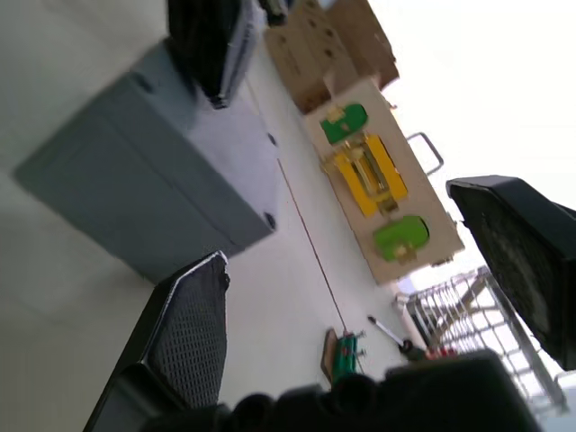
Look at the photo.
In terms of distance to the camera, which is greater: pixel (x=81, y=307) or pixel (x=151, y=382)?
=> pixel (x=81, y=307)
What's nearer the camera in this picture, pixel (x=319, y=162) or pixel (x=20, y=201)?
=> pixel (x=20, y=201)
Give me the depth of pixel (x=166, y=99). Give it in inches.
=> 4.3
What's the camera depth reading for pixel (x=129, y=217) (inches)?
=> 4.7
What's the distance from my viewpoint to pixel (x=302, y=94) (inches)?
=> 22.5
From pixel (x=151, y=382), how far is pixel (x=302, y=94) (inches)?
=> 22.0
